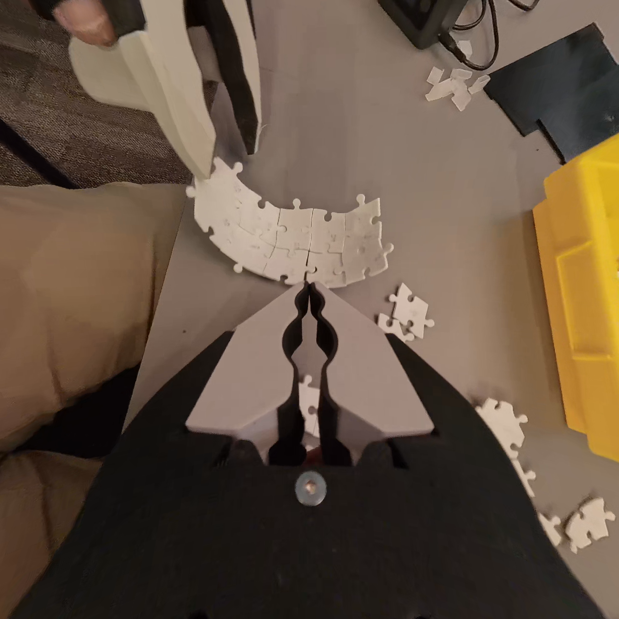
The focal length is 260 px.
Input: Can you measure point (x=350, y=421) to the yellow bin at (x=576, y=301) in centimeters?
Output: The distance is about 21.4 cm.
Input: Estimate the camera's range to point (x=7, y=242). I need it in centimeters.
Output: It's roughly 19.0 cm from the lens.
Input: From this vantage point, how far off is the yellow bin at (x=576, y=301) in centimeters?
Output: Around 18.3 cm.
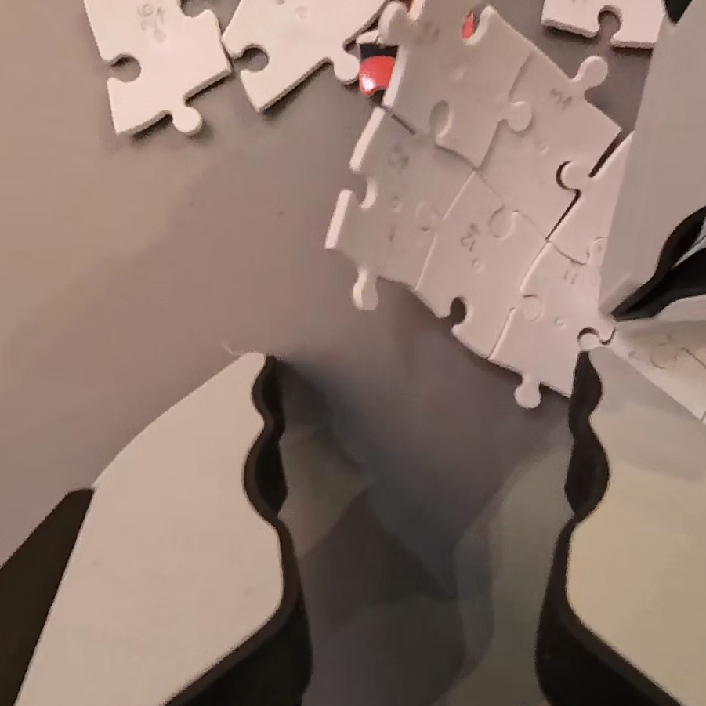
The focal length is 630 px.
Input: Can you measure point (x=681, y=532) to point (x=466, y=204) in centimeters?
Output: The distance is about 7.9 cm.
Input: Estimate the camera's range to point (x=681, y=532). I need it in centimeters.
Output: It's roughly 7.5 cm from the lens.
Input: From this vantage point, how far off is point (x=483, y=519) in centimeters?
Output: Around 14.9 cm.
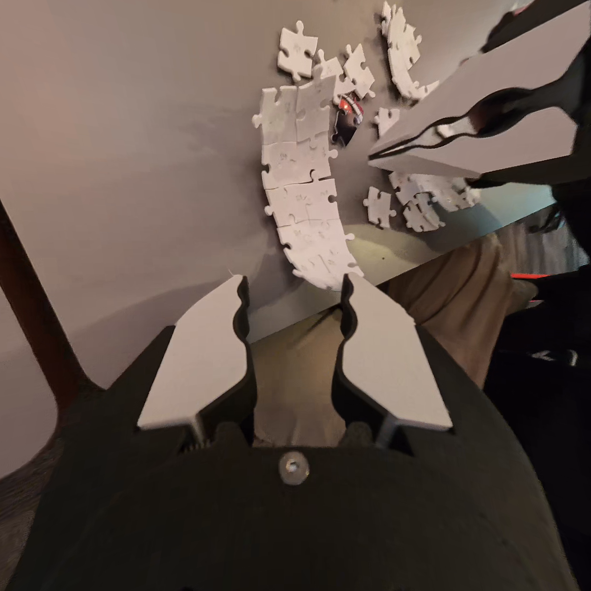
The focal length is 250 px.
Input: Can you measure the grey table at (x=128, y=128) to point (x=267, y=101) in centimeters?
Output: The distance is about 7.2 cm.
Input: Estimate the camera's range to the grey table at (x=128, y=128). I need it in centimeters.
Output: It's roughly 12.3 cm from the lens.
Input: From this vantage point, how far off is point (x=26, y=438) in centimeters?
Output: Around 11.5 cm.
